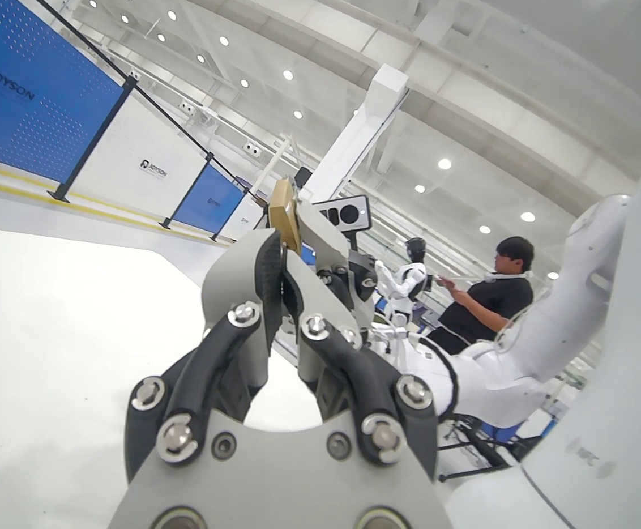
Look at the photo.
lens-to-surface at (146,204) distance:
2.79 metres
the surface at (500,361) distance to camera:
0.44 metres
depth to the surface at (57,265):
0.37 metres
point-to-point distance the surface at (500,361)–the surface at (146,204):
3.33 metres
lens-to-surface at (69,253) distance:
0.42 metres
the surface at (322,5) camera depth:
5.44 metres
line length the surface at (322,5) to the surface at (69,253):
7.51 metres
